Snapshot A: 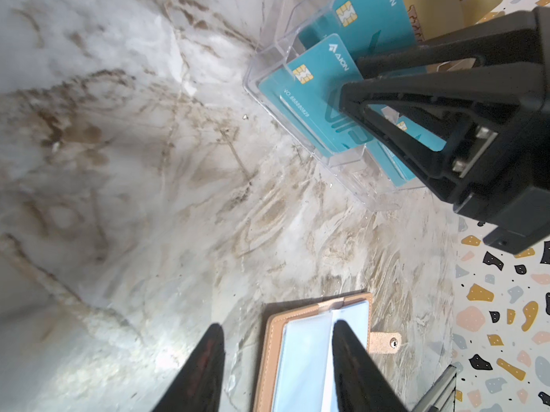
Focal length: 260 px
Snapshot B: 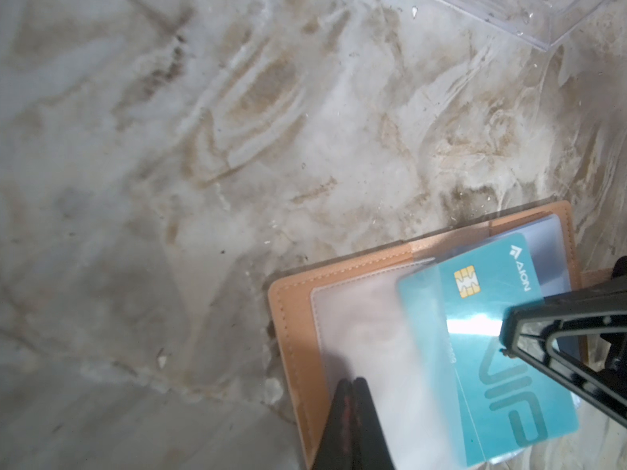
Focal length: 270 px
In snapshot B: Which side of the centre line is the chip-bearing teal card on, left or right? Right
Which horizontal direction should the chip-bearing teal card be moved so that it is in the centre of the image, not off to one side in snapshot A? Left
